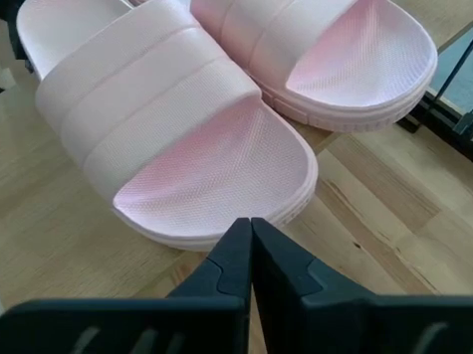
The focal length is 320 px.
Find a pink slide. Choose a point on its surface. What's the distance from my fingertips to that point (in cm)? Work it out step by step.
Where the fingertips would meet: pixel (253, 229), depth ≈ 10.9 cm
Pink slide: pixel (194, 160), depth ≈ 16.4 cm
Forward = object depth − fingertip depth = 16.4 − 10.9 = 5.5 cm
Right of the fingertips ≈ -2.5 cm
Down from the fingertips ≈ -2.6 cm
Straight-line distance = √(forward² + right² + down²) = √(5.5² + (-2.5)² + (-2.6)²) = 6.6 cm
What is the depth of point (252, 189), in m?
0.157
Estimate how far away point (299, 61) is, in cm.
16.4
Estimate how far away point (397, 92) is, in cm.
16.1
